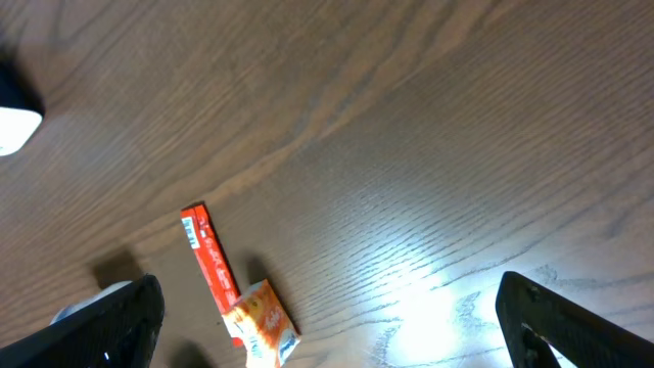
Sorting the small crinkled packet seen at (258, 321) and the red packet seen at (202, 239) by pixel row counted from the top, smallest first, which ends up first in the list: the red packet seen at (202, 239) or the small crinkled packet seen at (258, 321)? the red packet
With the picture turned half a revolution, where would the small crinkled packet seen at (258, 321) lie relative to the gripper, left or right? right
